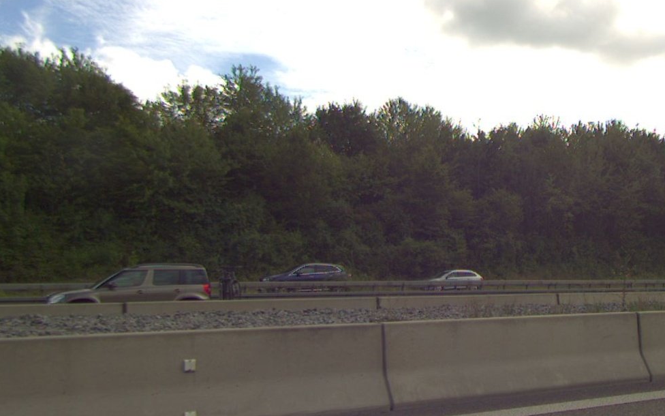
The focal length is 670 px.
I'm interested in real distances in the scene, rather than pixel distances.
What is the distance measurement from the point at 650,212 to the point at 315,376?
69090 mm

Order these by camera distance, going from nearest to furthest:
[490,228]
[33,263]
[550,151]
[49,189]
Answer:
1. [33,263]
2. [49,189]
3. [490,228]
4. [550,151]

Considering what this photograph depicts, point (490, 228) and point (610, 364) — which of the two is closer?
point (610, 364)

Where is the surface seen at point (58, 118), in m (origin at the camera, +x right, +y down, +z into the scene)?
(-18.80, -5.94, 51.80)

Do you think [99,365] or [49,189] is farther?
[49,189]

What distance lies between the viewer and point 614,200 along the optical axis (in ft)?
216

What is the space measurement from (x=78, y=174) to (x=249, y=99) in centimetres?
1875

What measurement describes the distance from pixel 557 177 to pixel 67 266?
42903 mm

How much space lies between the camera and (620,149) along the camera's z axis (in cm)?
6728

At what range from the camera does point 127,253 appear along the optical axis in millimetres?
47598

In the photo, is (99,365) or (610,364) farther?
(610,364)

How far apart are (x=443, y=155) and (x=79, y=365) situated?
66.5 metres

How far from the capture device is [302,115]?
6421 cm

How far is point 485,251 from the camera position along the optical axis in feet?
188

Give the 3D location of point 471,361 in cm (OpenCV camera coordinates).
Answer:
(147, 156, 691)

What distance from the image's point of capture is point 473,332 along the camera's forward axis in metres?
6.98

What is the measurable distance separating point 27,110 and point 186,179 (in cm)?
1369

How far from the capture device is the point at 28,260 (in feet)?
147

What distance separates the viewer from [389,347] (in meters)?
6.61

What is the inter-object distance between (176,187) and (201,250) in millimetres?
6355

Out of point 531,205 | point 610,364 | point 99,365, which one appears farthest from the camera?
point 531,205

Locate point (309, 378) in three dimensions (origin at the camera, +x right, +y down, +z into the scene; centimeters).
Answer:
(-20, 151, 626)

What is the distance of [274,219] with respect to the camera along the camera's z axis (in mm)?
55349
